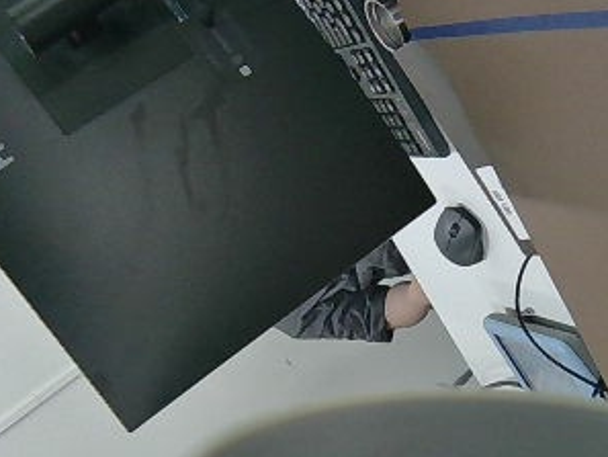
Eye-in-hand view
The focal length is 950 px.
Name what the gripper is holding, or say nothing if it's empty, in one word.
Nothing
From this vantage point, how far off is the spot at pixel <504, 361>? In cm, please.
I'd say 138.8 cm.
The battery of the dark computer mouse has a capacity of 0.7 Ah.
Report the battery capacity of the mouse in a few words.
0.7 Ah
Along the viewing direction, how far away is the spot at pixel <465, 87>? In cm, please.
69.9 cm from the camera.
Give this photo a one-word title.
Workstation
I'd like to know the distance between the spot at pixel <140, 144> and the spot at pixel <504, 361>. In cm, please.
approx 80.4 cm
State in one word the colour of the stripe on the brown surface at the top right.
Blue
